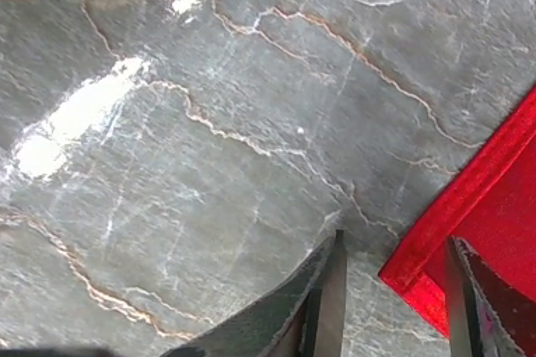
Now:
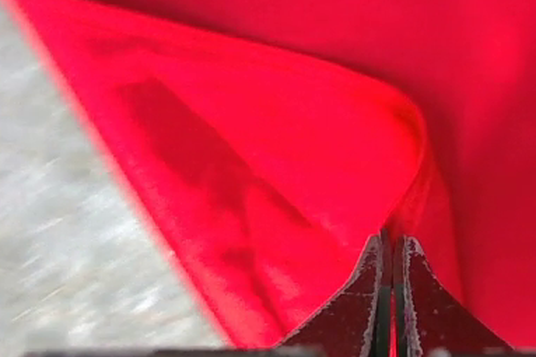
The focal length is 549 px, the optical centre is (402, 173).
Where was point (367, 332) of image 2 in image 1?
on the gripper
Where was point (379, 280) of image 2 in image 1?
on the gripper
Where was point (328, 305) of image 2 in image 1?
on the gripper
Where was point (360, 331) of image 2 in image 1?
on the gripper
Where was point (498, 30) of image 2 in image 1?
out of view
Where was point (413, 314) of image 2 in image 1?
on the gripper
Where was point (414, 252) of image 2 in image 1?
on the gripper
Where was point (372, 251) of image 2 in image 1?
on the gripper
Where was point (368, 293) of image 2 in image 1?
on the gripper
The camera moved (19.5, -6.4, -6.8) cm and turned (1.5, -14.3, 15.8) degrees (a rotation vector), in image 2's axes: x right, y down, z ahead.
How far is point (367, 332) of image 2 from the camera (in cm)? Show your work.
In image 1: it moves with the camera, so can't triangulate
Depth ≈ 8.4 cm
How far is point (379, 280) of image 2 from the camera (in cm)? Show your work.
In image 1: it moves with the camera, so can't triangulate
Depth ≈ 10.9 cm
